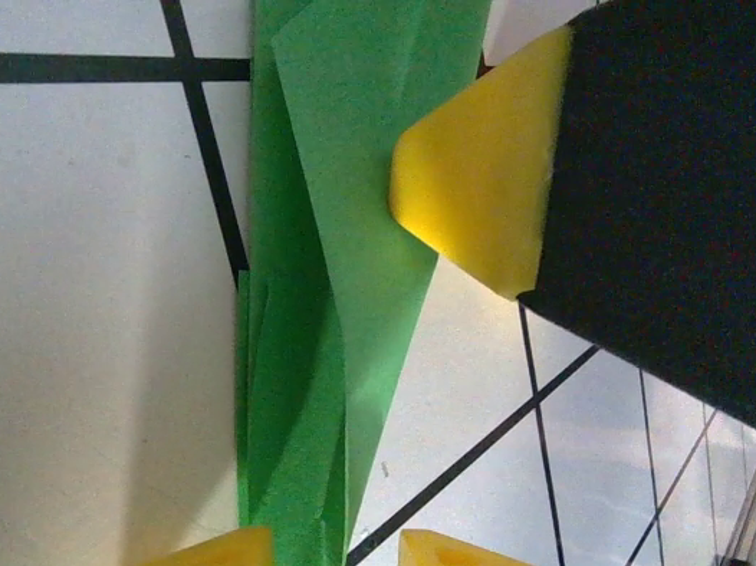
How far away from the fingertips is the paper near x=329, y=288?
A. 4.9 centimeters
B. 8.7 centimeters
A

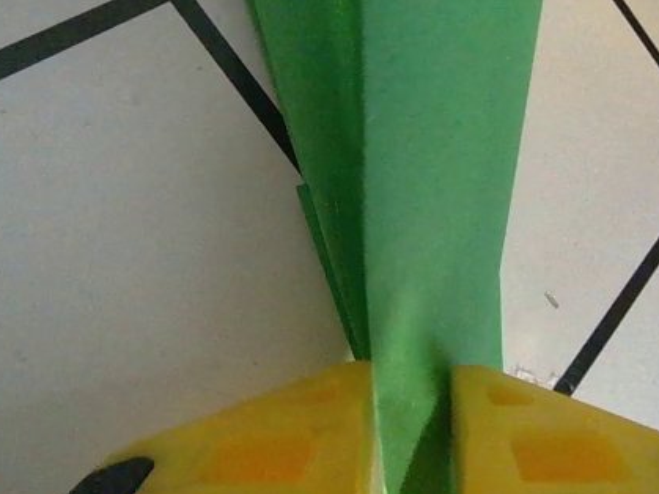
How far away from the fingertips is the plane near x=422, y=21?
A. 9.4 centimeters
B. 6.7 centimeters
B

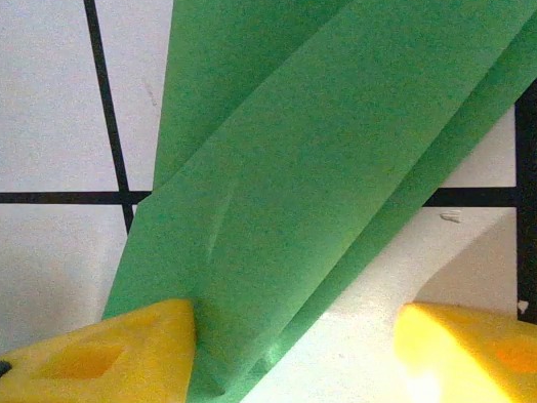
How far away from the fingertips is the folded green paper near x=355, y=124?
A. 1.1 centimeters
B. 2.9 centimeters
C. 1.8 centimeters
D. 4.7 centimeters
D

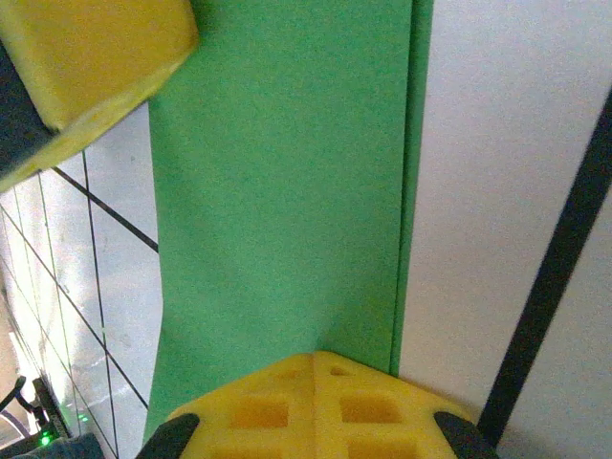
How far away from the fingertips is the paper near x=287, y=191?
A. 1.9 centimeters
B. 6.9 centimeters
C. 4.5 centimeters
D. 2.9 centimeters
C

